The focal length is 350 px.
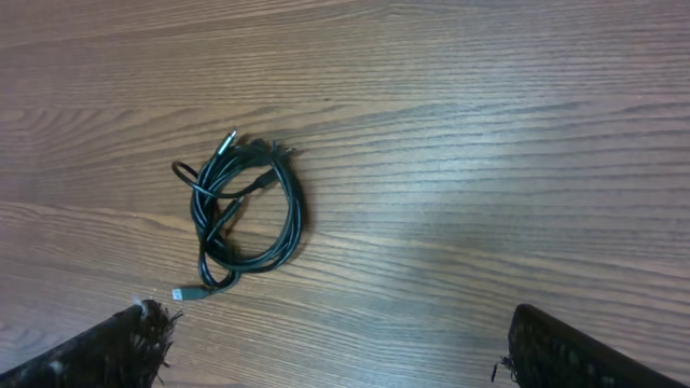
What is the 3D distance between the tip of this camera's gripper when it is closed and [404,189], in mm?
225

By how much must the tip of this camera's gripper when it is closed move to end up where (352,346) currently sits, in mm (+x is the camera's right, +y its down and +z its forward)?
(10, 108, 227)

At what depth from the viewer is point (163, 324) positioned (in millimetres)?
91

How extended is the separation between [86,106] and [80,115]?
0.01m

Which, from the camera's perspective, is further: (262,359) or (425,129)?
(262,359)

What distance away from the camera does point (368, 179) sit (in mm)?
320

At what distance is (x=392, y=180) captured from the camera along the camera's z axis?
31.3 cm

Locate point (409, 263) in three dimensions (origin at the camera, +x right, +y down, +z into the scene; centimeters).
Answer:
(5.9, 6.3, 30.8)

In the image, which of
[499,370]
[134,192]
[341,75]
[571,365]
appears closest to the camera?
[571,365]

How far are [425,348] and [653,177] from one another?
0.22 metres

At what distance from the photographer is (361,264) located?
320 millimetres

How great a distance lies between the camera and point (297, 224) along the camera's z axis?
0.32 m

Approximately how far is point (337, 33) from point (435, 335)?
0.29 metres

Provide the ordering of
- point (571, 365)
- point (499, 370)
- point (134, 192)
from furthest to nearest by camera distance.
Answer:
point (134, 192)
point (499, 370)
point (571, 365)

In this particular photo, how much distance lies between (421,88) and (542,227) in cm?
15.3

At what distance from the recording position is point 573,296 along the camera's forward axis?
26.9 cm

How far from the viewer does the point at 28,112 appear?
45.9 cm

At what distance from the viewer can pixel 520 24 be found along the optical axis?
0.930ft

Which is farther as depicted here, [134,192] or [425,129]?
[134,192]

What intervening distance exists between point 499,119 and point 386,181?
0.351 feet

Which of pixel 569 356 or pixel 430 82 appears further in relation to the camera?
pixel 430 82

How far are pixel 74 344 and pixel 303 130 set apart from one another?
287 mm

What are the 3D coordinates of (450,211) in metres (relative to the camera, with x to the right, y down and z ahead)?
(0.092, 0.017, 0.298)

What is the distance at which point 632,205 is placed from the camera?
0.849ft

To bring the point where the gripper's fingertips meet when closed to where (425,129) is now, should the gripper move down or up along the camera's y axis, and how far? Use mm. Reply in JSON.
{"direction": "up", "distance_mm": 89}

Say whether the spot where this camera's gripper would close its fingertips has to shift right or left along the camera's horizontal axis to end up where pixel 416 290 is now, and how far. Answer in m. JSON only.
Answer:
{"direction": "right", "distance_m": 0.066}

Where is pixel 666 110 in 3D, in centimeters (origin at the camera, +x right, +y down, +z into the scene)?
(23.8, -6.0, 25.3)
